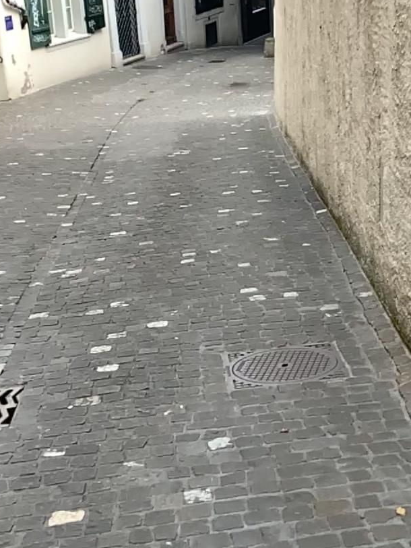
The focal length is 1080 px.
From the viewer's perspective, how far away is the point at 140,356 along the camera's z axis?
4.95 m

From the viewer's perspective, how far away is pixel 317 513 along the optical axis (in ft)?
10.6

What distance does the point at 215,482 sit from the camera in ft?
11.6

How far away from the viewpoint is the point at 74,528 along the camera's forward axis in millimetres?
3325
